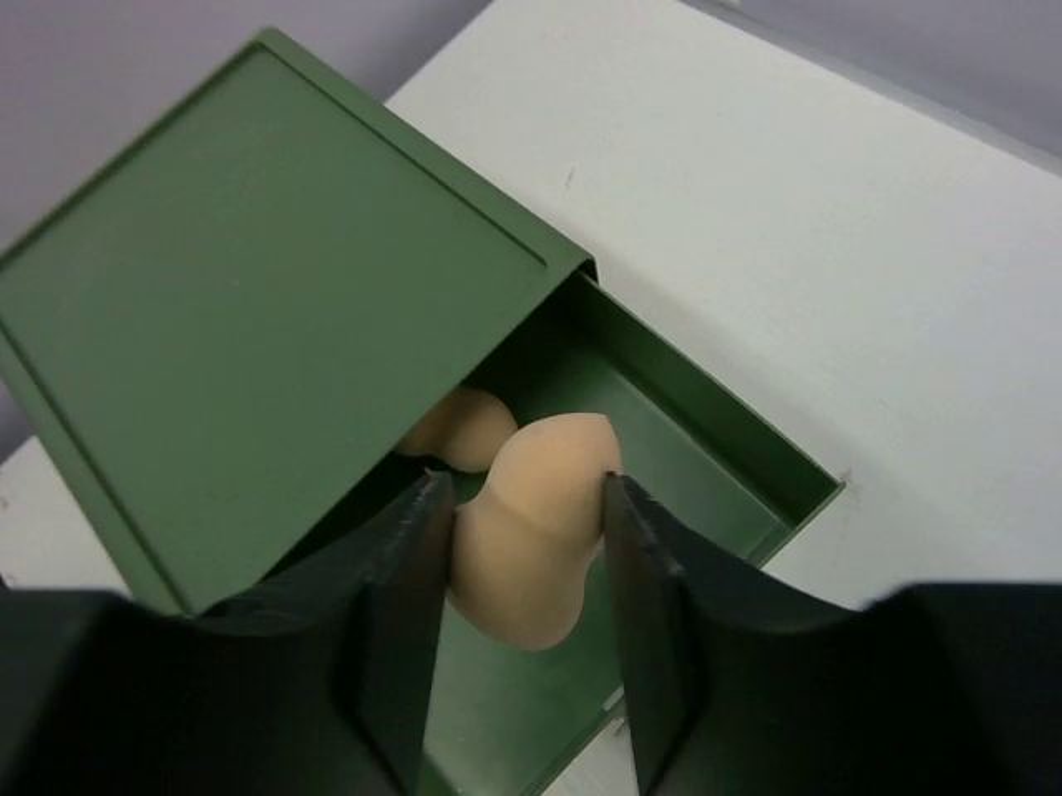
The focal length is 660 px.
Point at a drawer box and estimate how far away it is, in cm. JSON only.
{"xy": [249, 299], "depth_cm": 24.1}
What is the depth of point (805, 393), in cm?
40.9
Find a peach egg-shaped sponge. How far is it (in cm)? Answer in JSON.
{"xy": [535, 534], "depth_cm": 14.1}
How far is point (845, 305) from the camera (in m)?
0.43
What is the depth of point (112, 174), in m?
0.28
